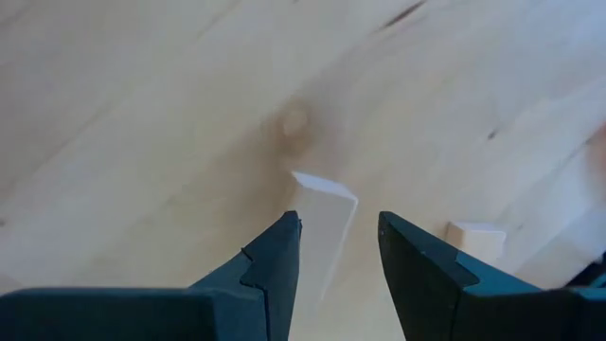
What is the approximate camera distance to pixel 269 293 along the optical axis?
6.4 centimetres

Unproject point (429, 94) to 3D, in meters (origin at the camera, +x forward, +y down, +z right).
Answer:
(0.171, -0.045, 0.069)

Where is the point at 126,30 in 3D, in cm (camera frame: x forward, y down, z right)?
(13.0, -6.1, -7.7)

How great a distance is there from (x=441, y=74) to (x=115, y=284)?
206 millimetres

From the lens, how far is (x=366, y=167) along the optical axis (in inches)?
6.80

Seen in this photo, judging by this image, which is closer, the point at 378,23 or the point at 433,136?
the point at 378,23

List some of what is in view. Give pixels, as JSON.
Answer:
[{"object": "tan block", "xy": [325, 213]}]

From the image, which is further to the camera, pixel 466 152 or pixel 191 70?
pixel 466 152

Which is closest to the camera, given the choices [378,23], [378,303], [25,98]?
[25,98]

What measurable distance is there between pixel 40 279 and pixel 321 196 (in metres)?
0.141

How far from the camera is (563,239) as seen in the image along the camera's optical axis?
0.749 feet

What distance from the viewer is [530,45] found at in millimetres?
180

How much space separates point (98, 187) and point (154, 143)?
33 mm

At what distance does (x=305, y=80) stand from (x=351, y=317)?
0.488ft

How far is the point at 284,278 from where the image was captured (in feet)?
0.261

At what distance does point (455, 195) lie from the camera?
19.3 centimetres

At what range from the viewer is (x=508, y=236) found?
0.213 metres

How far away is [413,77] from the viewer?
16.7 cm
